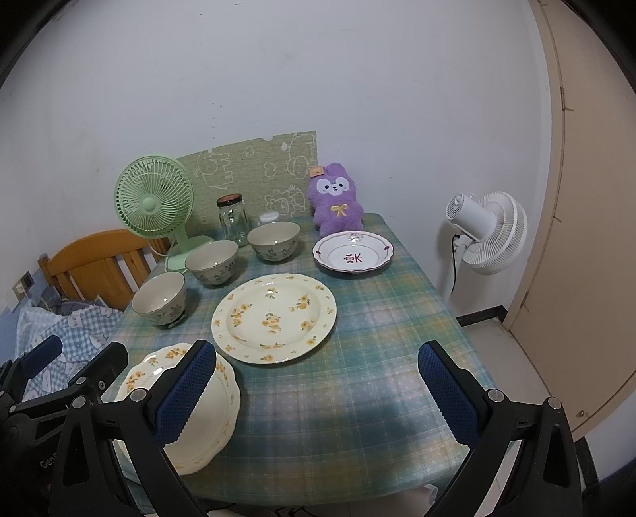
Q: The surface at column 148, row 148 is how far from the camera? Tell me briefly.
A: Its depth is about 58.2cm.
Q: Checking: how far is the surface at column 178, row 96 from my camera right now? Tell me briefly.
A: Looks like 50.9cm.
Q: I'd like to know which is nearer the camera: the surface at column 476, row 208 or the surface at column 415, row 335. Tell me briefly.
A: Should be the surface at column 415, row 335.
